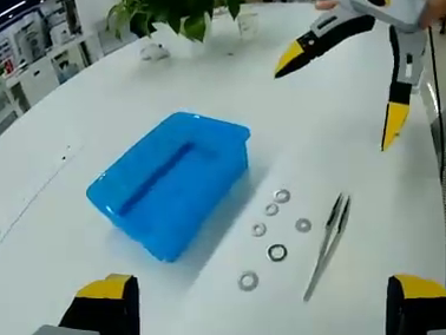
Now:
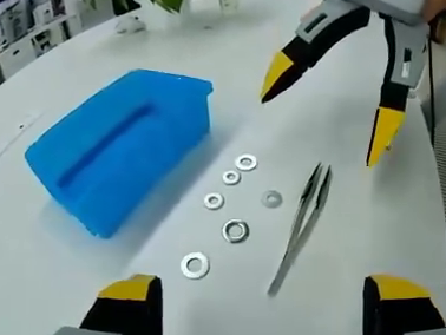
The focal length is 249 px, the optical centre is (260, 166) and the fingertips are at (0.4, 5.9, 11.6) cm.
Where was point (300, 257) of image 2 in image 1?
[327, 271]
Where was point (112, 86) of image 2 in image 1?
[159, 128]
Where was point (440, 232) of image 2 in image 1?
[441, 247]
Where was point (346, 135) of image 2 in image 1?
[362, 154]
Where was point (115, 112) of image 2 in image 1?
[163, 151]
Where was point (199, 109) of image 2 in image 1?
[241, 151]
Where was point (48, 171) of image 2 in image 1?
[108, 203]
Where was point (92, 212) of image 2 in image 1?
[156, 240]
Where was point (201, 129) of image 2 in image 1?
[241, 166]
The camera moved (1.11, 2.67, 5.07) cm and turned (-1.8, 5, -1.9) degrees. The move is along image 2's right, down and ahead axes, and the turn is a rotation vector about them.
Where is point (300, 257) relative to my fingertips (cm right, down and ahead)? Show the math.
Same point in image 1: (327, 271)
Lens distortion: too large to triangulate
Depth ≈ 15.9 cm
Right of the camera ≈ 2.8 cm
Down from the camera ≈ 6.1 cm
Offset = (right, down, depth) - fingertips = (2.8, 6.1, 15.9) - (0.4, 5.9, 11.6) = (2.4, 0.2, 4.3) cm
Is that point where the fingertips would close? no
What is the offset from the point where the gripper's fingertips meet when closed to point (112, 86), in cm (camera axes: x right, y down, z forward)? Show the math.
Same point in image 1: (159, 128)
Lens distortion: too large to triangulate
Depth ≈ 23.0 cm
Right of the camera ≈ -16.3 cm
Down from the camera ≈ -8.9 cm
Offset = (right, down, depth) - fingertips = (-16.3, -8.9, 23.0) - (0.4, 5.9, 11.6) = (-16.7, -14.8, 11.4) cm
Is that point where the fingertips would close? no
